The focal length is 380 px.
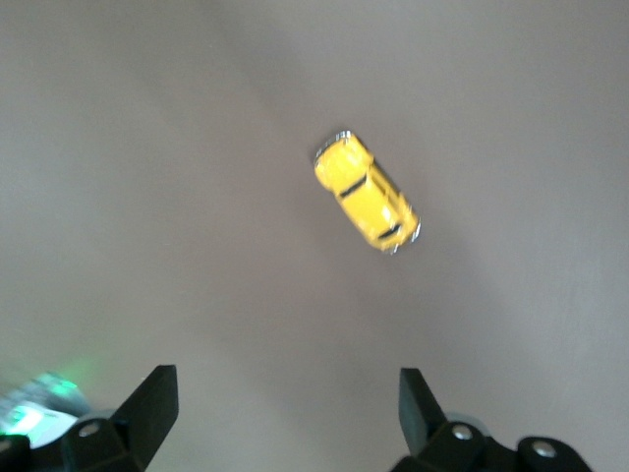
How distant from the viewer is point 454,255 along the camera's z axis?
0.347 meters

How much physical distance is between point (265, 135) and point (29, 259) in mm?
332

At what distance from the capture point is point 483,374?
383mm

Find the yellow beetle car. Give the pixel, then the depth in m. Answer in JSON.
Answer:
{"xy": [368, 194], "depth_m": 0.307}

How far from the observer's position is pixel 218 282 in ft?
1.327

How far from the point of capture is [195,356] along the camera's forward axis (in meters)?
0.446

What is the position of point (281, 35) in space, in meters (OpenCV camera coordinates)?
(-0.029, -0.165, 0.309)

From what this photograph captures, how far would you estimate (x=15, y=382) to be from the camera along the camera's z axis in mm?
526

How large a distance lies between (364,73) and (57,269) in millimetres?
405

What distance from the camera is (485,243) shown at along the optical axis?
1.108ft

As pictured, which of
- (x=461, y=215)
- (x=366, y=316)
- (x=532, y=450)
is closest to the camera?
(x=532, y=450)

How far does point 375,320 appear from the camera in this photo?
0.385 metres

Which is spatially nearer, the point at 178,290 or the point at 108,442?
the point at 108,442

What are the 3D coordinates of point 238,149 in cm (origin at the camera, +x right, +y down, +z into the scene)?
(-7.2, -8.1, 35.0)

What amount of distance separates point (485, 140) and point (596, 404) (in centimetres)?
28.8

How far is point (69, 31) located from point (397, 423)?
511mm

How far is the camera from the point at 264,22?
12.12 inches

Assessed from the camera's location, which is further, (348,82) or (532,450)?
(348,82)
